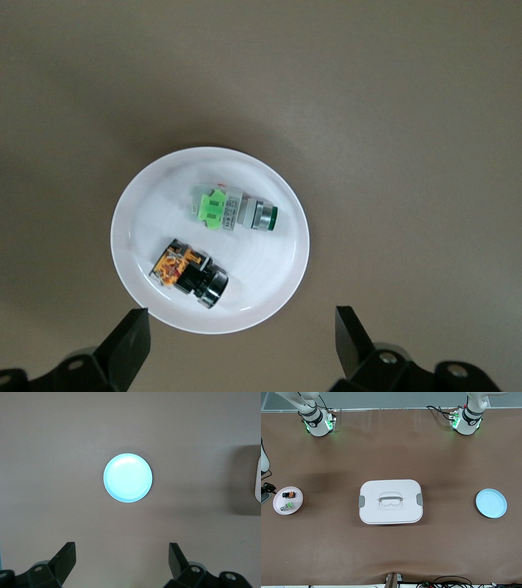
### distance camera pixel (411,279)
12.9 in

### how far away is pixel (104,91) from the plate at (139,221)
4.8 in

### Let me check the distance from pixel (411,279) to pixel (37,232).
14.9 in

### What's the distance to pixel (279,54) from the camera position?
10.9 in

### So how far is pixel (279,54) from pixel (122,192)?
7.6 in

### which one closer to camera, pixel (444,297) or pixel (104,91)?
pixel (104,91)

